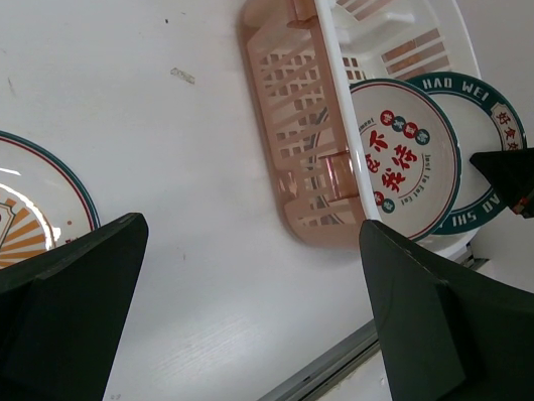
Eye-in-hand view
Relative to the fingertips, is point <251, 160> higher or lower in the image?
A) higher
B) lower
A

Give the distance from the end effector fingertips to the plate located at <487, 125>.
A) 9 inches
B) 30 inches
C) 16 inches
C

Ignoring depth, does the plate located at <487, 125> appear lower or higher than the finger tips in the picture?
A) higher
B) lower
A

